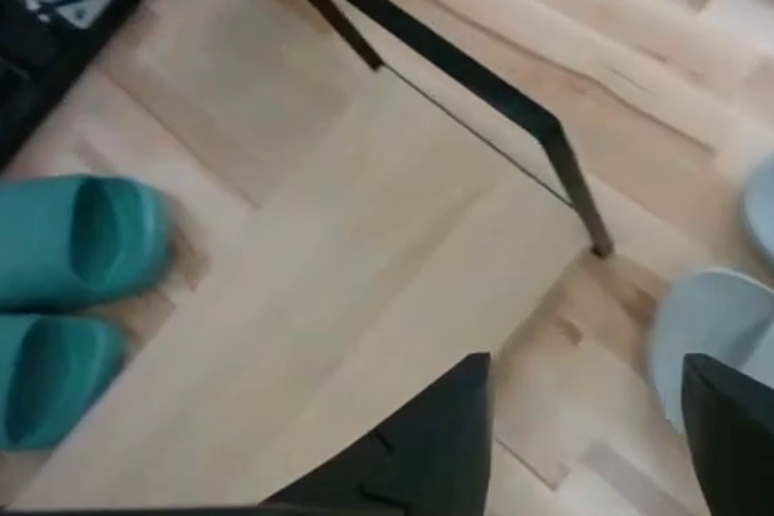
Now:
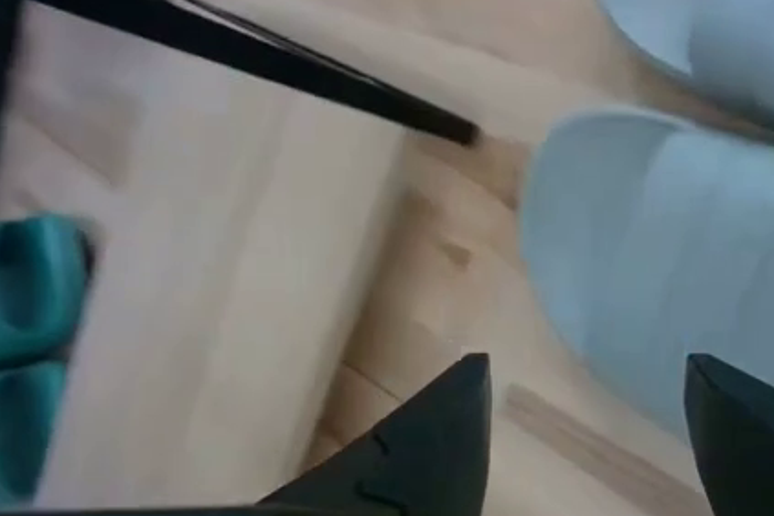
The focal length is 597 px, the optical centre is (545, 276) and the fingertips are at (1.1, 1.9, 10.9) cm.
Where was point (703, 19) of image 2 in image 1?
out of view
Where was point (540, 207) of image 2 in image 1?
[671, 327]
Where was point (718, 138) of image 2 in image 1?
out of view
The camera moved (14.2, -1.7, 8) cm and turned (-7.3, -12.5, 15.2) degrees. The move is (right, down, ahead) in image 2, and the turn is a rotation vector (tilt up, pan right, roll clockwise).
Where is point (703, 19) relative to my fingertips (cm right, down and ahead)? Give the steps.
In image 1: out of view, so can't triangulate
Estimated depth ≈ 18.1 cm
Right of the camera = (x - centre x) × depth / focal length = (703 - 545) × 18.1 / 597 = 4.8 cm
Down from the camera = (y - centre y) × depth / focal length = (19 - 276) × 18.1 / 597 = -7.8 cm
From the fingertips = (right, down, depth) - fingertips = (4.8, -7.8, 18.1) - (1.1, 1.9, 10.9) = (3.7, -9.7, 7.2) cm
Between the fingers? no
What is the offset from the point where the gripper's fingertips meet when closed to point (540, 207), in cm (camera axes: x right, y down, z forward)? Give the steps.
In image 1: (671, 327)
Lens distortion: small
Corrected for the turn = (671, 327) rotated by (7.3, 12.5, -15.2) degrees = (814, 197)
Disparity in x = 814 - 540 = 274 px
Pixels from centre = 814 - 545 = 269 px
Depth = (focal length × move right - pixels from centre × move ahead) / disparity = (597 × 14.2 - 269 × 8) / 274 = (8477.4 - 2152) / 274 = 6325.4 / 274 = 23.1 cm
Right of the camera = (x - centre x) × depth / focal length = (540 - 545) × 23.1 / 597 = -0.2 cm
Down from the camera = (y - centre y) × depth / focal length = (207 - 276) × 23.1 / 597 = -2.7 cm
From the fingertips = (right, down, depth) - fingertips = (-0.2, -2.7, 23.1) - (1.1, 1.9, 10.9) = (-1.3, -4.6, 12.2) cm
Between the fingers? no
